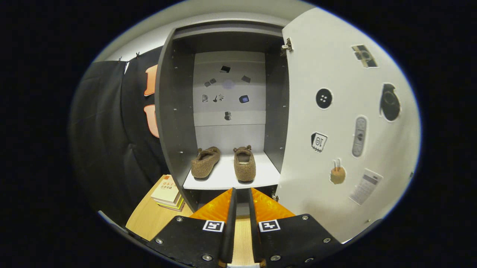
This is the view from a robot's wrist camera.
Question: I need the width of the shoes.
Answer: 7.4 centimeters

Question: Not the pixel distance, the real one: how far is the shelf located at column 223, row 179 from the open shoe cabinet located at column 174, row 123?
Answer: 29.0 centimeters

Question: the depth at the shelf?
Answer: 42.6 centimeters

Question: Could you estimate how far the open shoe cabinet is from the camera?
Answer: 37.3 centimeters

